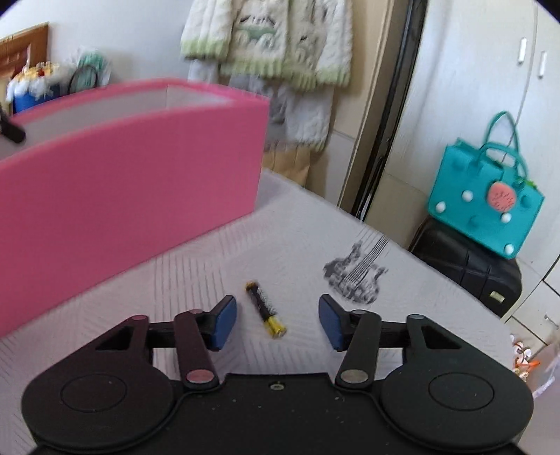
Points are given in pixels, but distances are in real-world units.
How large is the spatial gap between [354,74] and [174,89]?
0.803 m

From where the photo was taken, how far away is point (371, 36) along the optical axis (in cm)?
66.8

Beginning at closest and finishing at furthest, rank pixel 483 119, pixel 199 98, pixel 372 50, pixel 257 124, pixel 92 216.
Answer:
pixel 92 216 → pixel 257 124 → pixel 199 98 → pixel 483 119 → pixel 372 50

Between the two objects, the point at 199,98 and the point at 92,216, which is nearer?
the point at 92,216

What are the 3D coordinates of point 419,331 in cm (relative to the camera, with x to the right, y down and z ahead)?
(4.9, 3.0, 7.6)

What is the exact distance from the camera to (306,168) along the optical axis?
98.4 centimetres

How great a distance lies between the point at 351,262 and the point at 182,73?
1.282 meters

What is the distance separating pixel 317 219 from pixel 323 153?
2.905 ft

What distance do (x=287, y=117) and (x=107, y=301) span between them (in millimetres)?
974

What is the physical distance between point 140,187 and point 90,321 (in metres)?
0.097

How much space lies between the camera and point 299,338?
0.526 feet

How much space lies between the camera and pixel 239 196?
22.4 centimetres

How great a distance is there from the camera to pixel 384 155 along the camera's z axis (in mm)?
784

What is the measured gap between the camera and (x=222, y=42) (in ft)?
1.659

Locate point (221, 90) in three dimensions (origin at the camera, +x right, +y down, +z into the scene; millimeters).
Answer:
(-53, -151, 221)

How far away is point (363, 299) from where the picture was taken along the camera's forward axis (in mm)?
193

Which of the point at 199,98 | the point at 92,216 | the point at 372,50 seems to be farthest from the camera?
the point at 372,50

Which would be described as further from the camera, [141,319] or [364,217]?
[364,217]

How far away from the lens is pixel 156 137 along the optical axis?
0.134m

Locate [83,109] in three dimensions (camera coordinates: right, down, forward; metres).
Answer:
(-0.225, -0.158, 0.214)

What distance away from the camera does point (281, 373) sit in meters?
0.140

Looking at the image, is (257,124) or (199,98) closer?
(257,124)

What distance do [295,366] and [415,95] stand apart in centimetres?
80.6
